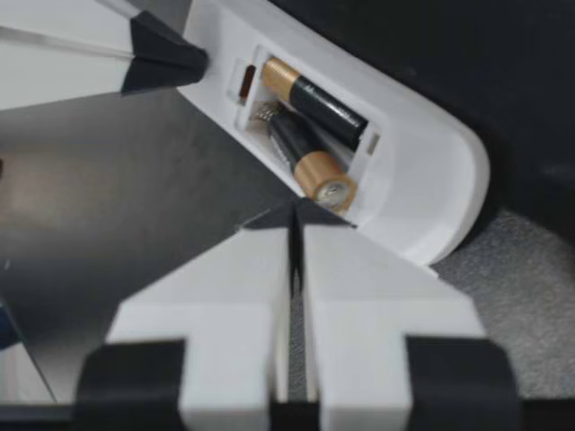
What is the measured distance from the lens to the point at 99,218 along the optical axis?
360 millimetres

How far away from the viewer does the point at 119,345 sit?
2.48 inches

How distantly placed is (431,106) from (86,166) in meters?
0.262

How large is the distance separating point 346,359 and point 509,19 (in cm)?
12.9

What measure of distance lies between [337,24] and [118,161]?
0.179 metres

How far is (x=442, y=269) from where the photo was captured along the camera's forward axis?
0.588 ft

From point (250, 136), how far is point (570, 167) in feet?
0.345

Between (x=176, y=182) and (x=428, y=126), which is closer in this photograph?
(x=428, y=126)

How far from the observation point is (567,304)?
0.151m

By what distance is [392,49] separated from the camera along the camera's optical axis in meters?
0.184

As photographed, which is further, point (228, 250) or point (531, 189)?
point (531, 189)

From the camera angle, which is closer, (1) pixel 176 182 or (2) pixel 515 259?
(2) pixel 515 259

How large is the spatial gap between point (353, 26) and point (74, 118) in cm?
23.9

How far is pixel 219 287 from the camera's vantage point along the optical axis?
7.4 cm

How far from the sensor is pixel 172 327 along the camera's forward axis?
6.5 centimetres

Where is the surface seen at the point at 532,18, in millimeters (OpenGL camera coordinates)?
(65, 54, -150)

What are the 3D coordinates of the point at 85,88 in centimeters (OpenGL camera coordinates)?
(-6.7, 4.5, -19.1)

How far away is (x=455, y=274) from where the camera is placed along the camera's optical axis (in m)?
0.176

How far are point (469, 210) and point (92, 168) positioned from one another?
0.871 ft

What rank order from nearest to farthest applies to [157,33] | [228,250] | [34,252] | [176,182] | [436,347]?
[436,347]
[228,250]
[157,33]
[176,182]
[34,252]

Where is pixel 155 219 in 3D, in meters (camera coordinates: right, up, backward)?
(-0.069, 0.002, -0.308)

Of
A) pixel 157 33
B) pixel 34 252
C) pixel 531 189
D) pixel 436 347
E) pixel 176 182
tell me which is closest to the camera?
pixel 436 347

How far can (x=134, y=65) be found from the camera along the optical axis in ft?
0.647
